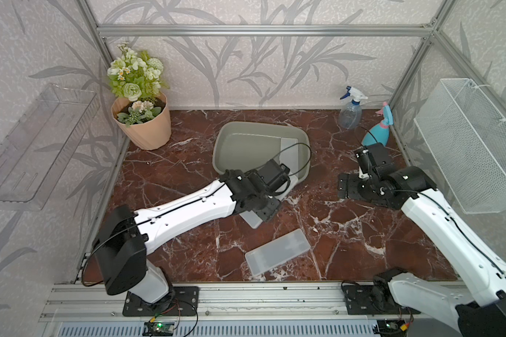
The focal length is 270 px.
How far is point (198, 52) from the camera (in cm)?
105.0
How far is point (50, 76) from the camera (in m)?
0.776
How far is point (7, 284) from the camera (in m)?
0.633
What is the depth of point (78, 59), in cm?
89.4
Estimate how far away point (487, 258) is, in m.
0.421
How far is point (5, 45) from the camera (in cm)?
63.2
